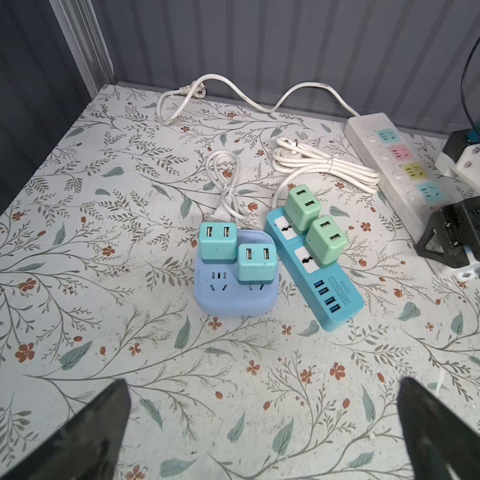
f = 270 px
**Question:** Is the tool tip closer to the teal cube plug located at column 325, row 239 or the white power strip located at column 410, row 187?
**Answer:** teal cube plug

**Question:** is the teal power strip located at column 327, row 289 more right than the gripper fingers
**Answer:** Yes.

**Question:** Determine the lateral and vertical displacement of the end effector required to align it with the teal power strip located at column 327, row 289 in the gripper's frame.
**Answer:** 0.079 m right; 0.101 m down.

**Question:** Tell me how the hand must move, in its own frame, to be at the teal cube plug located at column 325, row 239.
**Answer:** 0.071 m right; 0.043 m down; 0.200 m forward.

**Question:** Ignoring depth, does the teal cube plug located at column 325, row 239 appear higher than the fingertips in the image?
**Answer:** Yes.

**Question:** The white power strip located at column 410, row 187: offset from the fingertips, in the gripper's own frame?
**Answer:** 0.234 m right; 0.031 m down; 0.344 m forward.

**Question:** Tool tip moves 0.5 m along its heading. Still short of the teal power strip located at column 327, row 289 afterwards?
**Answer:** No.

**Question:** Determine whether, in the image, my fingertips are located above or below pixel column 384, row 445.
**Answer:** Above.

